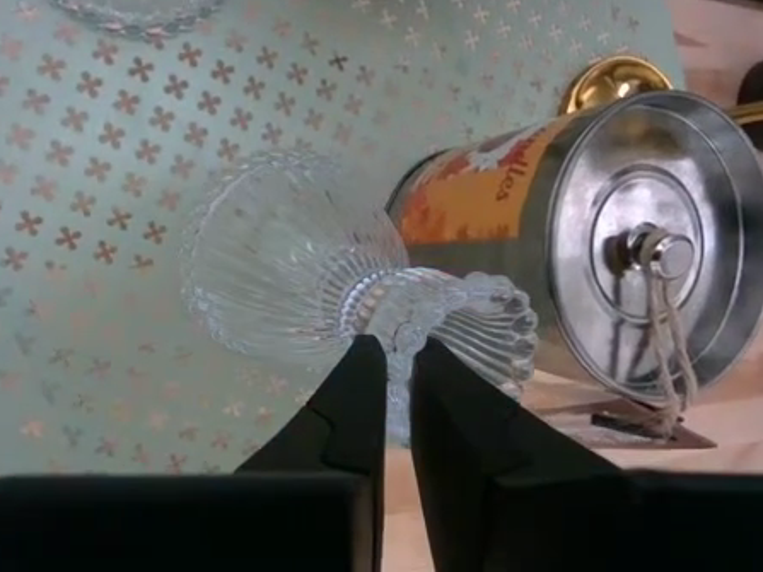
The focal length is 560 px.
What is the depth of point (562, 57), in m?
0.25
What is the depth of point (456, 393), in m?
0.08
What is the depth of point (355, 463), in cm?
6.0
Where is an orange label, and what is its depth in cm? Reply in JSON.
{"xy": [466, 195], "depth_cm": 15.6}
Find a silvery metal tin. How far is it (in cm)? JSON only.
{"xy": [535, 205], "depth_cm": 12.6}
